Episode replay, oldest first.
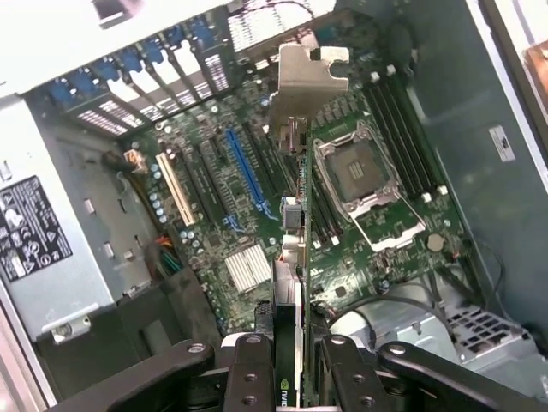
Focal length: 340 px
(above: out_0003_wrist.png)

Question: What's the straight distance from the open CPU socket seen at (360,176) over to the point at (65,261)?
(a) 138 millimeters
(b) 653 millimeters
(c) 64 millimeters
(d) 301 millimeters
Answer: (d) 301 millimeters

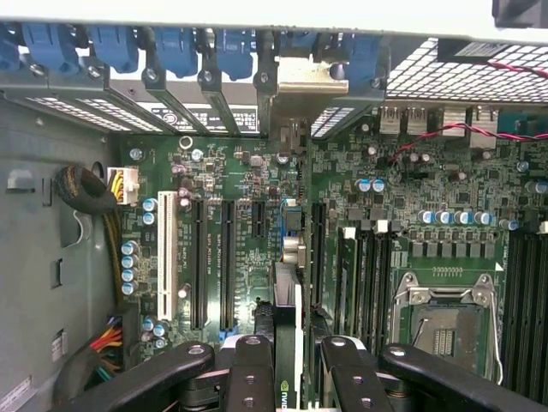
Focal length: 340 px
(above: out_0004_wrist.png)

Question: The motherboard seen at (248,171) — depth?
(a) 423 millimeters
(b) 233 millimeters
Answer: (b) 233 millimeters

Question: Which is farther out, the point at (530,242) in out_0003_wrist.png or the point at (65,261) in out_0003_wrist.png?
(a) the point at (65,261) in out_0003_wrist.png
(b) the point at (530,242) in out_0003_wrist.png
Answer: (b) the point at (530,242) in out_0003_wrist.png

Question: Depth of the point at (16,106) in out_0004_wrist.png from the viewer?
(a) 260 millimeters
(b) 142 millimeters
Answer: (b) 142 millimeters

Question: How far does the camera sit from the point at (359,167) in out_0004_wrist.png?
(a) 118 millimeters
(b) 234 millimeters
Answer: (b) 234 millimeters

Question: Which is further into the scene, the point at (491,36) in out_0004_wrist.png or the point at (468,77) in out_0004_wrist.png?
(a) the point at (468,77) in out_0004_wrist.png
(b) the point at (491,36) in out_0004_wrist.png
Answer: (a) the point at (468,77) in out_0004_wrist.png

